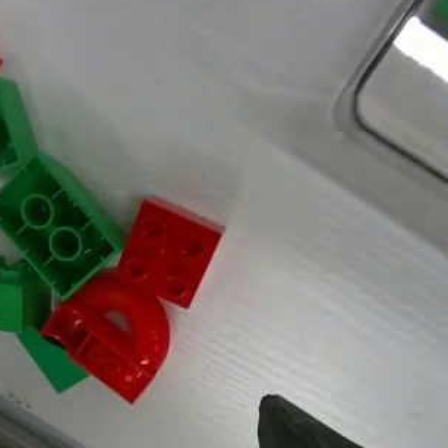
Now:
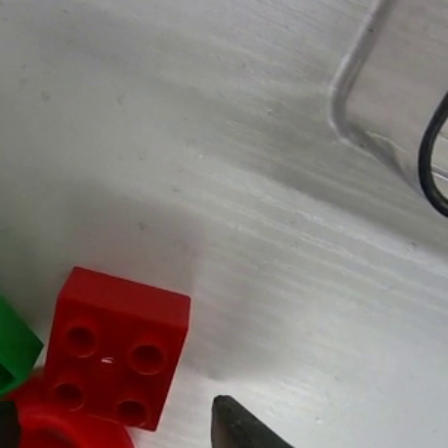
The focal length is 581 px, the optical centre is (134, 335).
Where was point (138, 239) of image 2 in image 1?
[198, 182]
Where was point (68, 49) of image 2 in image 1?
[177, 56]
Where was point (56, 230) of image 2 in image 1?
[147, 169]
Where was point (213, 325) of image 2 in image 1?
[238, 250]
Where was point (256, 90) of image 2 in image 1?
[287, 95]
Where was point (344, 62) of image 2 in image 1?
[342, 85]
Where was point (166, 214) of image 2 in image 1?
[219, 167]
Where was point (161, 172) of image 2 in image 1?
[221, 139]
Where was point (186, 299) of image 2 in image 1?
[223, 226]
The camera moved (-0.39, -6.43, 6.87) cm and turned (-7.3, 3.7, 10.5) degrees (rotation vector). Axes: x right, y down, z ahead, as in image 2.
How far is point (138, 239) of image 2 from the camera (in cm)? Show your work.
Same point in image 1: (198, 182)
Lens distortion: small
Without the rotation = (198, 182) rotated by (7.3, -3.7, -10.5) degrees = (125, 95)
Parallax in y = 95 - 239 = -144 px
Pixels from centre = 95 - 335 = -240 px
Depth = (focal length × move down - pixels from centre × move ahead) / parallax = (581 × (-6.43) - (-240) × 6.87) / (-144) = (-3735.83 - (-1648.8)) / (-144) = -2087.03 / (-144) = 14.5 cm
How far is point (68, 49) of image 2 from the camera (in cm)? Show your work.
Same point in image 1: (177, 56)
Lens distortion: small
Without the rotation = (177, 56) rotated by (7.3, -3.7, -10.5) degrees = (79, -41)
Parallax in y = -41 - 49 = -90 px
Pixels from centre = -41 - 335 = -376 px
Depth = (focal length × move down - pixels from centre × move ahead) / parallax = (581 × (-6.43) - (-376) × 6.87) / (-90) = (-3735.83 - (-2583.12)) / (-90) = -1152.71 / (-90) = 12.8 cm
